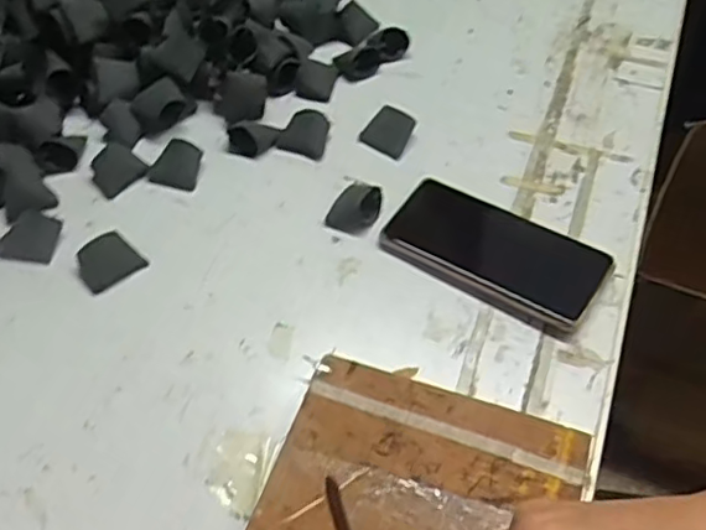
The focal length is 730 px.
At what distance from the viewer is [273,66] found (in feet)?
2.150

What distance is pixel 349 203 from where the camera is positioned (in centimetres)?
56.7

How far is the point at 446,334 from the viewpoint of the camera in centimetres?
51.5

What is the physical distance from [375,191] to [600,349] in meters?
0.207

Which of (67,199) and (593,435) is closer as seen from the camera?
(593,435)

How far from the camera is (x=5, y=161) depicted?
2.009 feet

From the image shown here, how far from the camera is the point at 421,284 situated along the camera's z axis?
541 mm

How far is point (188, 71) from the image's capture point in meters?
0.633

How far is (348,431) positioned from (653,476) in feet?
2.966

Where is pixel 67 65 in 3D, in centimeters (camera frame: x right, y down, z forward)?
(-25.7, -18.0, 65.5)

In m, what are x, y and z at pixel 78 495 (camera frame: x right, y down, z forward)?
(-0.170, 0.143, 0.452)

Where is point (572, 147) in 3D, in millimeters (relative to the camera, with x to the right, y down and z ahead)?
(186, -99, 616)

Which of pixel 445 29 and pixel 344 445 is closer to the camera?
pixel 344 445

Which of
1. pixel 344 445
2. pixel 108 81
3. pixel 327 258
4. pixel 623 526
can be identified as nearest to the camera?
pixel 623 526

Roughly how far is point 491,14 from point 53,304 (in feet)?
1.631

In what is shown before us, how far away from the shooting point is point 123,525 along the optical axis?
1.443 ft

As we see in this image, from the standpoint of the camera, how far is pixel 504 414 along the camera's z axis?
18.05 inches

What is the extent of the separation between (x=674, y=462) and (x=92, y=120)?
994mm

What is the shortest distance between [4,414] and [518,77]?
50.3cm

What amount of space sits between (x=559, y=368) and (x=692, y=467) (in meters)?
0.794

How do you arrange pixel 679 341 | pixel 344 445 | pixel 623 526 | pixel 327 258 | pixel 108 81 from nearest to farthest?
1. pixel 623 526
2. pixel 344 445
3. pixel 327 258
4. pixel 108 81
5. pixel 679 341

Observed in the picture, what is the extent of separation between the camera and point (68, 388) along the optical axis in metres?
0.495

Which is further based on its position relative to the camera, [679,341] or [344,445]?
[679,341]
